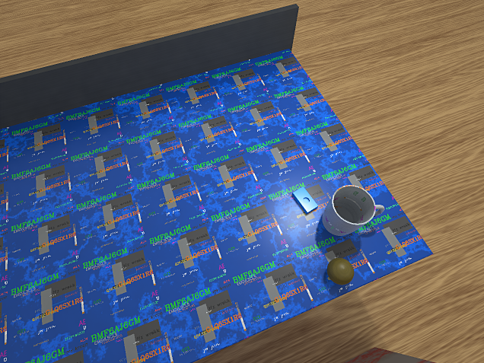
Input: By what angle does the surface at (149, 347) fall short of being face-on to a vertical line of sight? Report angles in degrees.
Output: 0
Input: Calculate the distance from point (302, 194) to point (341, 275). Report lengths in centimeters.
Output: 21.4
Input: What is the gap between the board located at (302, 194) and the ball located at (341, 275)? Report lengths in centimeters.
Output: 12.4
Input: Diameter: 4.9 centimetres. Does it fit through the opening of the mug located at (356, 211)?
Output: yes
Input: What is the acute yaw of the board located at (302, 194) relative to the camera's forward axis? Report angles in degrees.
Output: 29
